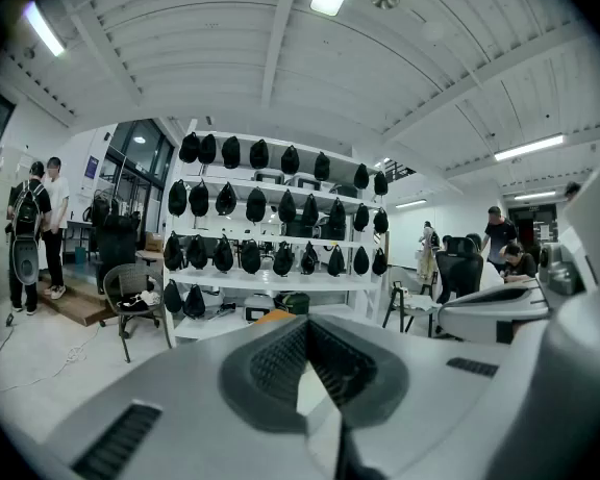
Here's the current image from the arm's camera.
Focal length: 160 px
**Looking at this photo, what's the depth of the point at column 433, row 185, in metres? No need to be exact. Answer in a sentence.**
Its depth is about 3.7 m.

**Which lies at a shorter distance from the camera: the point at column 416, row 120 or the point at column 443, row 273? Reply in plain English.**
The point at column 443, row 273, by the look of it.

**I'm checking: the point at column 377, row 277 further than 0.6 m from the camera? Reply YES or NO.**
YES

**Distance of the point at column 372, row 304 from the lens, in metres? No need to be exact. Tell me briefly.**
1.5 m, roughly.

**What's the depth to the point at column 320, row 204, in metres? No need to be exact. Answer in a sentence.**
The camera is 1.6 m from the point at column 320, row 204.

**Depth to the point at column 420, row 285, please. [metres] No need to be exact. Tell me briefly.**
1.5 m or so.

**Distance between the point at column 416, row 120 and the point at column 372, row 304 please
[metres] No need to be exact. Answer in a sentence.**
They're about 2.5 m apart.

